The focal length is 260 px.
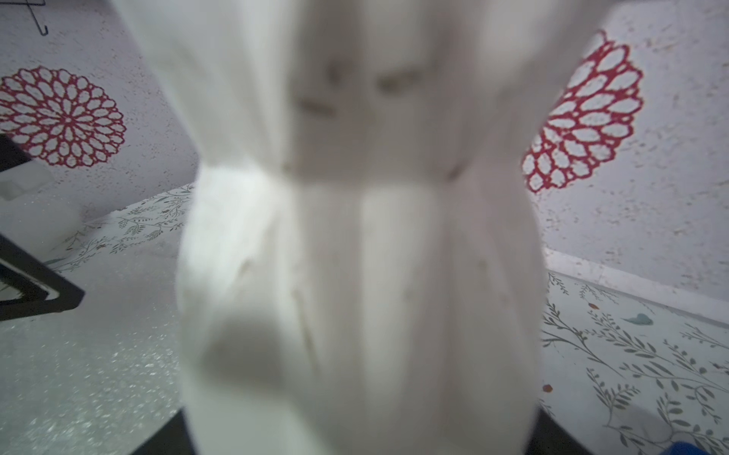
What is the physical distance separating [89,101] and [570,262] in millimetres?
899

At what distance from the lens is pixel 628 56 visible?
244 mm

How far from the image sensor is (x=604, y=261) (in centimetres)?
32.6

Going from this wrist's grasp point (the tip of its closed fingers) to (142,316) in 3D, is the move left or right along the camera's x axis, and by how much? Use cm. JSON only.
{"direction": "left", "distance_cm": 26.3}

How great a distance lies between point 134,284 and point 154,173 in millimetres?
404

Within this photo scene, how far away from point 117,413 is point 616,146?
54.1 cm

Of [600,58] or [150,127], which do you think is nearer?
[600,58]

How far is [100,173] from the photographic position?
556mm

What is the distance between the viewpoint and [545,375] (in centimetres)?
22.5

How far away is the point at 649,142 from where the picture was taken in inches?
10.27

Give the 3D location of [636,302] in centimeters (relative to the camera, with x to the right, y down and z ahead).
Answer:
(30.5, 8.2, 28.2)

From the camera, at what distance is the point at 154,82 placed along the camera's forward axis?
0.595 metres

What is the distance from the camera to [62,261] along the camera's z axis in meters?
0.403

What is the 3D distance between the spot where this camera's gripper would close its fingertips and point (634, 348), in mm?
302

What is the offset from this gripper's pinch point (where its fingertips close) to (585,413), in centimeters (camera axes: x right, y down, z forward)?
(17.6, 9.0, 10.6)

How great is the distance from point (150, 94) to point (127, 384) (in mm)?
616

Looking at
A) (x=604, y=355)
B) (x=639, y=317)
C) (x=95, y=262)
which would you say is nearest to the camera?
(x=604, y=355)

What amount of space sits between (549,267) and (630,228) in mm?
92

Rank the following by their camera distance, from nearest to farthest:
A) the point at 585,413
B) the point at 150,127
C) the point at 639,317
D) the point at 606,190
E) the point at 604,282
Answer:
the point at 585,413, the point at 639,317, the point at 606,190, the point at 604,282, the point at 150,127

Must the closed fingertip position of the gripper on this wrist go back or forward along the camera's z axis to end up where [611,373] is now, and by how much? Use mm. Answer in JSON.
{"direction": "forward", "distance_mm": 129}

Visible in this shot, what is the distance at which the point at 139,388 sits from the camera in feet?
0.769

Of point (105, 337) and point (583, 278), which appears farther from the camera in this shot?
point (583, 278)

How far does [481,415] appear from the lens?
5.7cm

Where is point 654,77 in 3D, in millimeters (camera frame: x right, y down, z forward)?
(278, -129, 241)

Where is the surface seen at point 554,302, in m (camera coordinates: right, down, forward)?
(0.218, 0.084, 0.288)

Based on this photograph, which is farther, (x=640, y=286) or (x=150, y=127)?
(x=150, y=127)

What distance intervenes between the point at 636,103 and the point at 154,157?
874 mm
